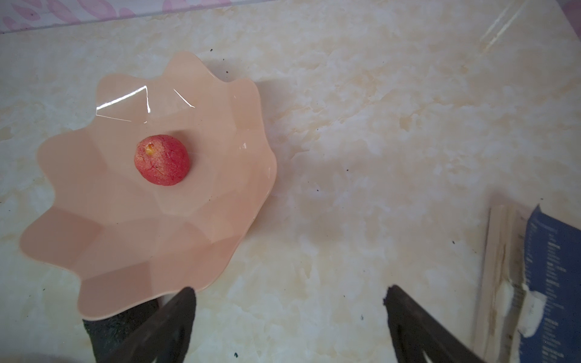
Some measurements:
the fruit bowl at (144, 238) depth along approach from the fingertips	112 millimeters.
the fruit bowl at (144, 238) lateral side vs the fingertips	Left.
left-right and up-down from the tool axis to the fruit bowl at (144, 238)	Left by 155 millimeters and down by 65 millimeters.
